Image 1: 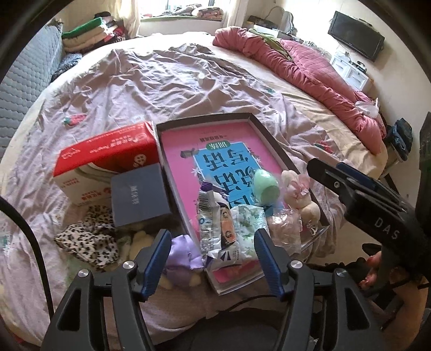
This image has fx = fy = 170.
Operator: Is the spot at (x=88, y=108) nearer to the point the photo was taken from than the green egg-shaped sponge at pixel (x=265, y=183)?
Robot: No
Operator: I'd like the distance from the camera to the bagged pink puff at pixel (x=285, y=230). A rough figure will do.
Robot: About 21 cm
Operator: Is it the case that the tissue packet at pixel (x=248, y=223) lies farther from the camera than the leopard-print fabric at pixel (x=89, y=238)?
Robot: Yes
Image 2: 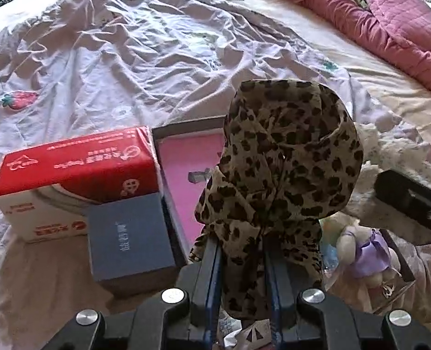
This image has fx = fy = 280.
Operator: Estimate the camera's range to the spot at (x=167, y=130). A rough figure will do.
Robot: About 36 cm
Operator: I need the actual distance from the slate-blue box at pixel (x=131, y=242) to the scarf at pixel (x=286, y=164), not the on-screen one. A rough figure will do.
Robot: About 17 cm
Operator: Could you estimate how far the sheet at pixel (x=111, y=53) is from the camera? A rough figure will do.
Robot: About 51 cm
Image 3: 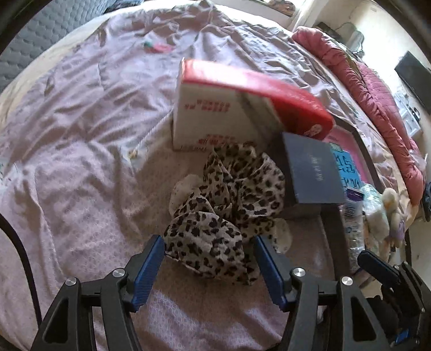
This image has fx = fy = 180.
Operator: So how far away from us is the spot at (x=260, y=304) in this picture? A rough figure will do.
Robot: About 12 cm
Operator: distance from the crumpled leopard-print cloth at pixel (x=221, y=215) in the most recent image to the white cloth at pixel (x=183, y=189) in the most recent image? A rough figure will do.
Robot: About 4 cm
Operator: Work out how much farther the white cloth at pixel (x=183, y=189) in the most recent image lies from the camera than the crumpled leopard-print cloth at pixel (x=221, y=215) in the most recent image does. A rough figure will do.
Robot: About 2 cm
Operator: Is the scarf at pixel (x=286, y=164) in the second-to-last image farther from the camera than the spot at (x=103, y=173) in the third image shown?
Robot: No
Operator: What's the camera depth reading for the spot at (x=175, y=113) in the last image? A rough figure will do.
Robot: About 15 cm
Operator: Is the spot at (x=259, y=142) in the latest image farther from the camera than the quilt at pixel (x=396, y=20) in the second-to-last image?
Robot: No
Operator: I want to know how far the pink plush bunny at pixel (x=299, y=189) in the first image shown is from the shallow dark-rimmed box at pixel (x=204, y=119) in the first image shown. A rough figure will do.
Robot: About 23 cm
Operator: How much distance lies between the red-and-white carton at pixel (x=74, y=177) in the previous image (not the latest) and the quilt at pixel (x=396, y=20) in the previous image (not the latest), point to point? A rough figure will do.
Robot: About 99 cm
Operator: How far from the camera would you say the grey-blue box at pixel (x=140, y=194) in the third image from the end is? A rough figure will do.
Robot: About 19 cm
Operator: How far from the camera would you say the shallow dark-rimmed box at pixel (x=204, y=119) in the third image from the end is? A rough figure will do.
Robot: About 33 cm
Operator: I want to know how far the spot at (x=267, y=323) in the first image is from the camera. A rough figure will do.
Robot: About 18 cm
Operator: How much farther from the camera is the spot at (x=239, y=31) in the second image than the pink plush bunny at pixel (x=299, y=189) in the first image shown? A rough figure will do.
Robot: 39 cm
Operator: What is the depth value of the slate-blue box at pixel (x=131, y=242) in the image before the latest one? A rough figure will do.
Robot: About 23 cm
